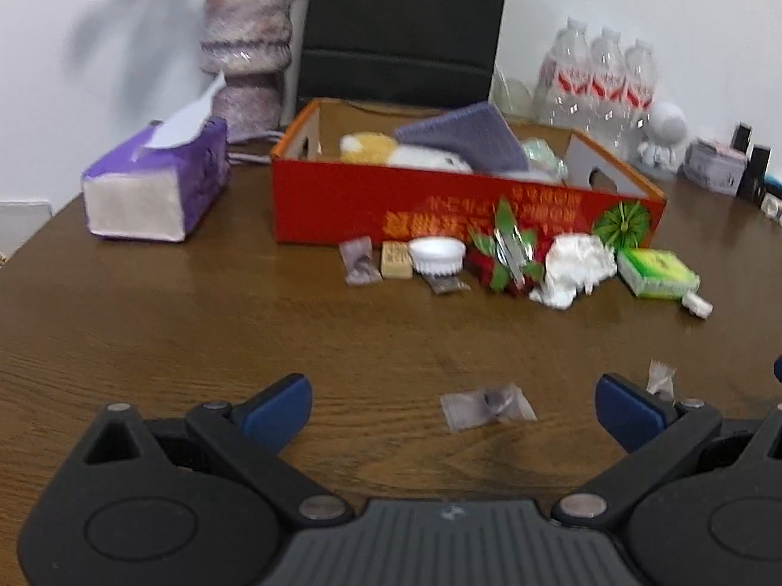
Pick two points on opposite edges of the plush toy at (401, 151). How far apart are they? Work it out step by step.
Actual size ≈ 10.6 cm
Opposite edges: (340, 146), (460, 157)
Apparent size = √((460 - 340)² + (157 - 146)²) = 121 px
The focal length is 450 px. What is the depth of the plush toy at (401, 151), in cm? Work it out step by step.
Distance = focal length × actual size / apparent size = 450 × 10.6 / 121 = 39.4 cm
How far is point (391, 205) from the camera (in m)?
0.330
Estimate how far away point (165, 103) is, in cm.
59.6
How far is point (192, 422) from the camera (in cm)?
7.9
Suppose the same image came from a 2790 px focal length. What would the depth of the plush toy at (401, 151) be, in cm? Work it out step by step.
Distance = focal length × actual size / apparent size = 2790 × 10.6 / 121 = 244.4 cm
